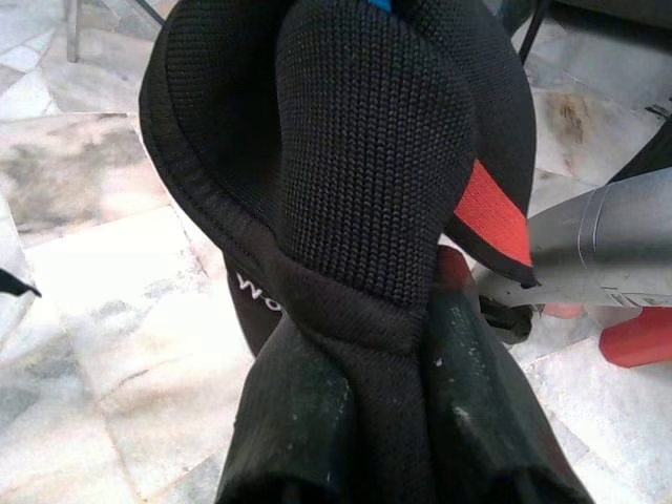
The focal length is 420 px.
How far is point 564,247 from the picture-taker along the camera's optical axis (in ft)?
1.149

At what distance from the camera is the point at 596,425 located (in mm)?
784

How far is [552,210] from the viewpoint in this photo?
378 millimetres

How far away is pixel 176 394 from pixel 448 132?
0.799 m

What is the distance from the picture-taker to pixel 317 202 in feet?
0.206

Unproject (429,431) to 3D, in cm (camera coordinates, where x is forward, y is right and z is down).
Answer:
(5.7, 1.3, 2.4)

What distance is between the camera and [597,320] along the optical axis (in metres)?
0.862

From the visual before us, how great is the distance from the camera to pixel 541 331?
85.0 centimetres

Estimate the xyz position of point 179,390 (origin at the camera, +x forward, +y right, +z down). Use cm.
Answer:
(75.7, -28.2, 24.5)

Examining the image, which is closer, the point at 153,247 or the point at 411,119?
the point at 411,119

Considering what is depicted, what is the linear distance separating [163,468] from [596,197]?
0.754 metres

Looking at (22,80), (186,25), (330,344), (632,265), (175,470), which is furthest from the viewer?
(22,80)

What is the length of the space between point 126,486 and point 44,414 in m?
0.197

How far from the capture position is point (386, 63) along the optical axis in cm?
6.1

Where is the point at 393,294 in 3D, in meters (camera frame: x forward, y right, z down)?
(0.060, 0.008, 0.006)

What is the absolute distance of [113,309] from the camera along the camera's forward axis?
80.7cm

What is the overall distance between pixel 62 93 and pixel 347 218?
3.978ft

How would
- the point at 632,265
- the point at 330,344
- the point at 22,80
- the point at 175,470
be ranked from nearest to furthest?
1. the point at 330,344
2. the point at 632,265
3. the point at 175,470
4. the point at 22,80

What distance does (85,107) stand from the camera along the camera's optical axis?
39.01 inches

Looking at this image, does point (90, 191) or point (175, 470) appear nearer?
point (175, 470)

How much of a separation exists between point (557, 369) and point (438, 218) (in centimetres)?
89.8

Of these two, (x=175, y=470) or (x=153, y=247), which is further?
(x=153, y=247)

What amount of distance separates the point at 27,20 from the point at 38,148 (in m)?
0.420
